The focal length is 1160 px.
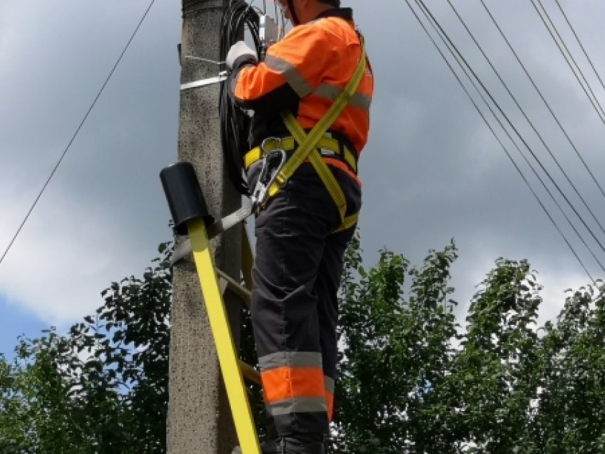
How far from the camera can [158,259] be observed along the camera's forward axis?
15.0 metres

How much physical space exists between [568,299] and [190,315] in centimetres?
1581

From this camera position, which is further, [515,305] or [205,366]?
[515,305]

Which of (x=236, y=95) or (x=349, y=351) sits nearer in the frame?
(x=236, y=95)

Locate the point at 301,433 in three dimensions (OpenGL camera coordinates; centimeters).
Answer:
(0, -63, -357)

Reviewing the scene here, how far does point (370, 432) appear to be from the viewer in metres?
16.3

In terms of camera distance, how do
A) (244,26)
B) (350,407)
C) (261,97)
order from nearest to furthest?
(261,97) → (244,26) → (350,407)

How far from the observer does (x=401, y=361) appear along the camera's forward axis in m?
17.3

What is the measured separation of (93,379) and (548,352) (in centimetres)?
745

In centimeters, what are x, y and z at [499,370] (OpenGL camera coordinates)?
(297, -216, -1757)

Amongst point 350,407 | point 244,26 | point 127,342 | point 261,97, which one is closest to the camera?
point 261,97

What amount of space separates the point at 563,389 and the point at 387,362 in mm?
2713

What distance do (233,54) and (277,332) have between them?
1.02m

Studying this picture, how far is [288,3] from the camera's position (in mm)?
4199

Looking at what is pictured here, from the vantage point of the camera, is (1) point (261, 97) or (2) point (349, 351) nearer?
(1) point (261, 97)

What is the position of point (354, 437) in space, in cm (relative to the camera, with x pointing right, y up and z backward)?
(72, -293, -1620)

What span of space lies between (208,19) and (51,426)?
40.6 ft

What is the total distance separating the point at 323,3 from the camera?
417 cm

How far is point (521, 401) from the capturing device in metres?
17.1

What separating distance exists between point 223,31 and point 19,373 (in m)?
25.4

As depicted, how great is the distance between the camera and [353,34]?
4.01 metres

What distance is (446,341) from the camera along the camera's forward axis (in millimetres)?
18372

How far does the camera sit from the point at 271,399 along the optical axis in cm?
361
